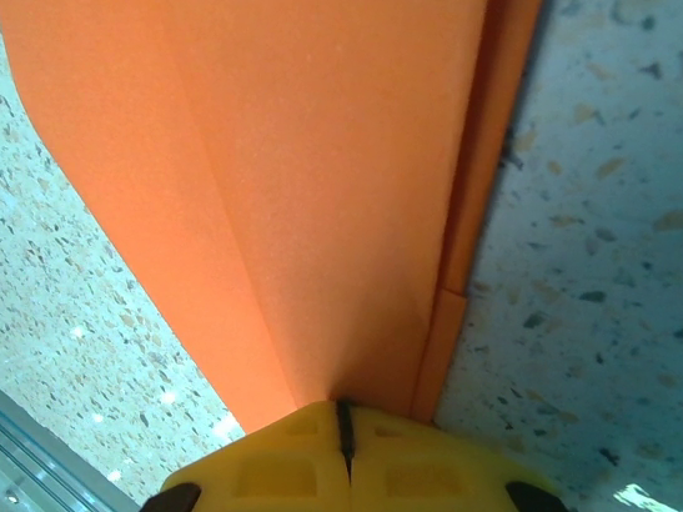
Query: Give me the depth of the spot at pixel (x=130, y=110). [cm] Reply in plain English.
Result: In camera coordinates, the spot at pixel (x=130, y=110) has a depth of 8.6 cm.
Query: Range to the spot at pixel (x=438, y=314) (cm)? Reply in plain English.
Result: Relative to the camera, the spot at pixel (x=438, y=314) sits at a depth of 7.0 cm.
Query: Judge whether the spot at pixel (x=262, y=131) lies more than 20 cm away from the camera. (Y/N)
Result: N.
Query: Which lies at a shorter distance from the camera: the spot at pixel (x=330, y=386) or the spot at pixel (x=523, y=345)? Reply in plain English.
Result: Out of the spot at pixel (x=330, y=386) and the spot at pixel (x=523, y=345), closest to the camera is the spot at pixel (x=523, y=345).
